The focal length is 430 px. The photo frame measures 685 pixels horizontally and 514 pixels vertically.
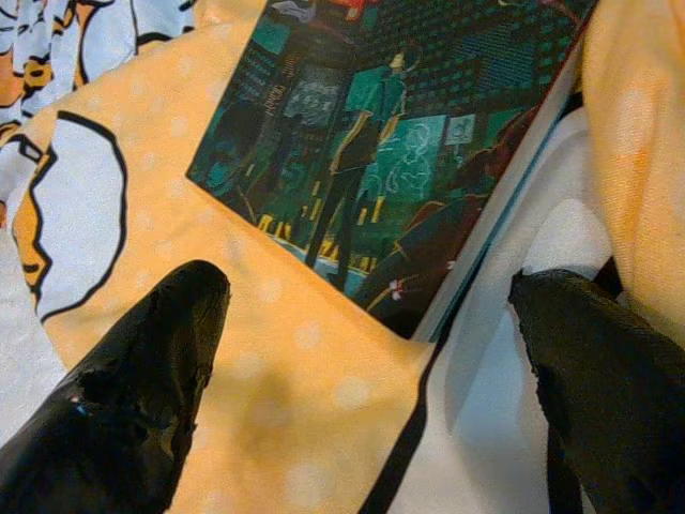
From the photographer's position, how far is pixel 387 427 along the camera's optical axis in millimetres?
114

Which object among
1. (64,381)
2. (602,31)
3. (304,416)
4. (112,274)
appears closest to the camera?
(64,381)

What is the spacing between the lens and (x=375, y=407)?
0.388 ft

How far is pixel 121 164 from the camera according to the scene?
227mm

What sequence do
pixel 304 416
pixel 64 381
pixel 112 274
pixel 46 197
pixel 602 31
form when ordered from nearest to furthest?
1. pixel 64 381
2. pixel 602 31
3. pixel 304 416
4. pixel 112 274
5. pixel 46 197

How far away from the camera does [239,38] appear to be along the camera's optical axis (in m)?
0.194

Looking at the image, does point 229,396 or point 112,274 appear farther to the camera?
point 112,274

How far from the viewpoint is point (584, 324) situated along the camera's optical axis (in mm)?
73

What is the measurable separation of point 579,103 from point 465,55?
32mm

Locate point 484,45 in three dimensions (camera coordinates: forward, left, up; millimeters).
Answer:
(109, -36, 53)

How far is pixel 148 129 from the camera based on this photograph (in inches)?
8.57

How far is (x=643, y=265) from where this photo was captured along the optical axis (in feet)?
0.261

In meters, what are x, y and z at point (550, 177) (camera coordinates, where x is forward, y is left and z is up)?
(0.097, -0.046, 0.018)

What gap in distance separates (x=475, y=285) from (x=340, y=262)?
3.9cm

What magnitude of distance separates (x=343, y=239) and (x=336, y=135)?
0.035 meters

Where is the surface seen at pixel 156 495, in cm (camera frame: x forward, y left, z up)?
(6.5, 2.8, -3.6)

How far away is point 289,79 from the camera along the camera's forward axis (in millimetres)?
162

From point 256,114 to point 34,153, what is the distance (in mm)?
221

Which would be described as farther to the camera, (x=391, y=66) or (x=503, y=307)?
(x=391, y=66)

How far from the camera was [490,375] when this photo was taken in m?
0.099

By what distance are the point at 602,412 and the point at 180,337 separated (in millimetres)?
71

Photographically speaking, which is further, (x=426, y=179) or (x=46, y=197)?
(x=46, y=197)
